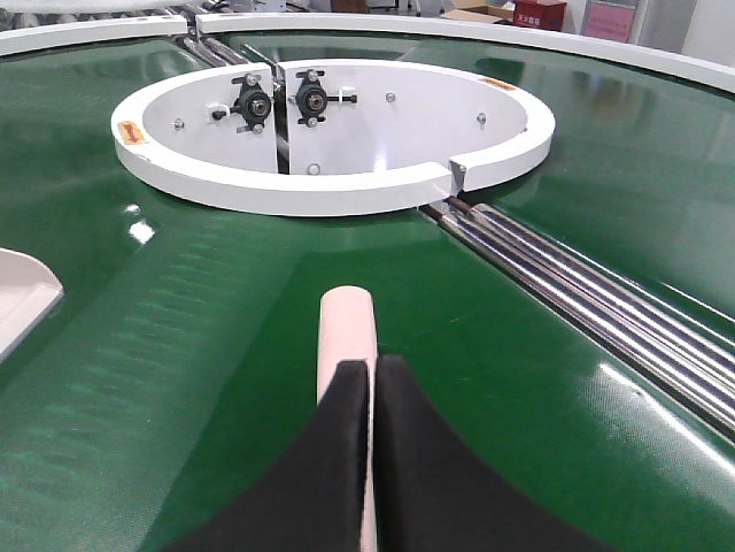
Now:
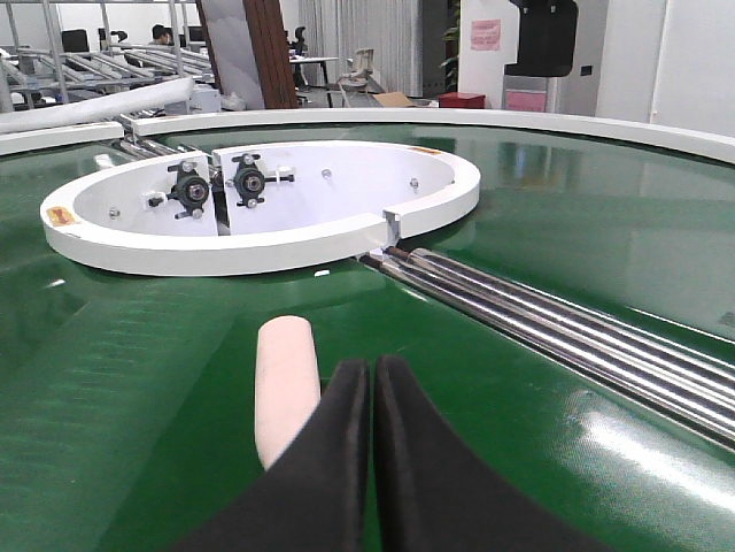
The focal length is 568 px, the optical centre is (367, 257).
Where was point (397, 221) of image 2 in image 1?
[462, 172]
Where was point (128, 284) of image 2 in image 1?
[194, 214]
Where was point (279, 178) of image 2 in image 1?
[342, 98]
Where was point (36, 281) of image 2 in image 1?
[107, 199]
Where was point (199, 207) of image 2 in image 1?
[260, 122]
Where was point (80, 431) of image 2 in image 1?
[154, 370]
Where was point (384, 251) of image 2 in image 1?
[444, 200]
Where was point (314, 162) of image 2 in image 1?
[378, 84]
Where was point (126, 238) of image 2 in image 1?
[194, 167]
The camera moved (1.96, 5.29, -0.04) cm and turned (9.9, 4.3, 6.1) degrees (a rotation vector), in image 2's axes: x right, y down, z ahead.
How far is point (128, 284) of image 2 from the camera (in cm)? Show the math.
In image 1: (194, 214)
Lens distortion: small
Corrected for the turn = (194, 214) rotated by (-9.9, -4.3, -6.1) degrees = (147, 334)
Disparity in y = 334 − 284 = 50 px
Pixels from centre = 334 − 257 = 77 px
Depth = (focal length × move down − pixels from centre × move ahead) ÷ disparity = (568 × 5.29 − 77 × (-0.04)) ÷ 50 = (3004.72 − (-3.08)) ÷ 50 = 3007.8 ÷ 50 = 60.2 cm
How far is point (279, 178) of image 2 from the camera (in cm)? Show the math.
In image 1: (342, 98)
Lens distortion: small
Corrected for the turn = (342, 98) rotated by (-9.9, -4.3, -6.1) degrees = (289, 205)
Disparity in y = 205 − 178 = 27 px
Pixels from centre = 205 − 257 = -52 px
Depth = (focal length × move down − pixels from centre × move ahead) ÷ disparity = (568 × 5.29 − (-52) × (-0.04)) ÷ 27 = (3004.72 − 2.08) ÷ 27 = 3002.64 ÷ 27 = 111.2 cm
